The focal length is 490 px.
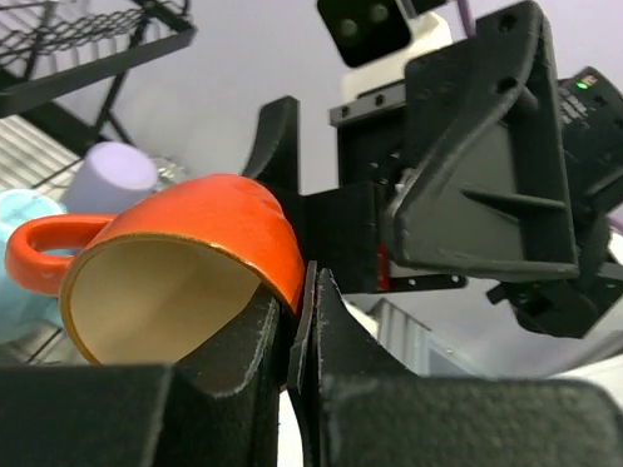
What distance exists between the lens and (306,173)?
0.702 m

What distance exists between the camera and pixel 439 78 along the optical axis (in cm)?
19.8

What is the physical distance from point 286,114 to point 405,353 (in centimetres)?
56.7

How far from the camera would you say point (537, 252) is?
0.160 metres

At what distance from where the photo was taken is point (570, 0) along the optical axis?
1.728 ft

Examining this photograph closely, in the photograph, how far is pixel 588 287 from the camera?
0.280m

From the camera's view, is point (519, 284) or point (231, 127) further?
point (231, 127)

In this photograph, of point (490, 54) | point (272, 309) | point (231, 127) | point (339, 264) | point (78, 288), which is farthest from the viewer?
point (231, 127)

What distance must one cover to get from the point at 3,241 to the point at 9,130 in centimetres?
31.0

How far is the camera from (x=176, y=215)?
0.383ft

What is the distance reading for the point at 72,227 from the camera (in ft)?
0.460

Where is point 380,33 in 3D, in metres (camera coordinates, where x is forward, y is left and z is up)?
(0.234, -0.034, 0.098)

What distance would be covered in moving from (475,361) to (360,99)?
0.692 metres

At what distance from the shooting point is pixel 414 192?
0.402 feet

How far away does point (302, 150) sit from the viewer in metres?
0.686

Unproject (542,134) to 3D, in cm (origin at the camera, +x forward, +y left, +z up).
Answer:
(16.5, -8.0, 3.4)

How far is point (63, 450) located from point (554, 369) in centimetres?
89.1

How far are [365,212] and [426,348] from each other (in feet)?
1.987

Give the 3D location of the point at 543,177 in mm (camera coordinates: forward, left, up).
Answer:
(162, -79, 19)

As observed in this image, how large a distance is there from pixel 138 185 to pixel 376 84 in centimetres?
26.0

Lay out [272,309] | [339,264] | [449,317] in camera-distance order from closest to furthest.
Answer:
[272,309] < [339,264] < [449,317]

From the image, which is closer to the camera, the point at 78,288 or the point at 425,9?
the point at 78,288

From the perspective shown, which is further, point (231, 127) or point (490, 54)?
point (231, 127)
